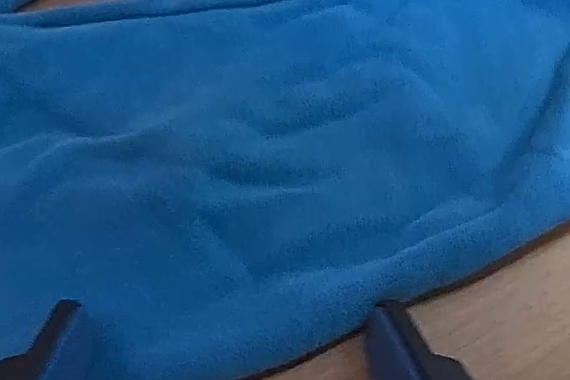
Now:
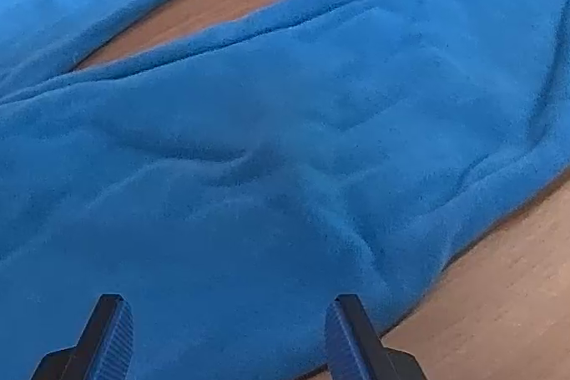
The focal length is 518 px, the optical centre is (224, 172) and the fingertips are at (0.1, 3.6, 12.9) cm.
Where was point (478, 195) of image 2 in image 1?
[409, 260]
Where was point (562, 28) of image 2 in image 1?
[562, 69]
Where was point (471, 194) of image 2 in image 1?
[401, 258]
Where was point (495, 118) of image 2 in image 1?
[459, 161]
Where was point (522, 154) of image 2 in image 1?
[480, 212]
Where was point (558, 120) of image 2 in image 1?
[533, 179]
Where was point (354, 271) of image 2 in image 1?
[225, 305]
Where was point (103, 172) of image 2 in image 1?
out of view
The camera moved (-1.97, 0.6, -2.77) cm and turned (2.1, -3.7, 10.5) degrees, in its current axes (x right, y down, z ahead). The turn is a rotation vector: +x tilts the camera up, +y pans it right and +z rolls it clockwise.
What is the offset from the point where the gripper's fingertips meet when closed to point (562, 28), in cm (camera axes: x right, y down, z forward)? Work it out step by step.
Same point in image 1: (562, 69)
Lens distortion: too large to triangulate
Depth ≈ 17.2 cm
Right of the camera ≈ 13.8 cm
Down from the camera ≈ -5.8 cm
Offset = (right, down, depth) - fingertips = (13.8, -5.8, 17.2) - (0.1, 3.6, 12.9) = (13.7, -9.4, 4.3) cm
Would the fingertips close on that exact spot? no
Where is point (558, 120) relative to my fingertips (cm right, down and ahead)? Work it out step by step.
Same point in image 1: (533, 179)
Lens distortion: too large to triangulate
Depth ≈ 14.7 cm
Right of the camera ≈ 11.2 cm
Down from the camera ≈ -1.7 cm
Offset = (right, down, depth) - fingertips = (11.2, -1.7, 14.7) - (0.1, 3.6, 12.9) = (11.1, -5.3, 1.8) cm
Would the fingertips close on that exact spot? no
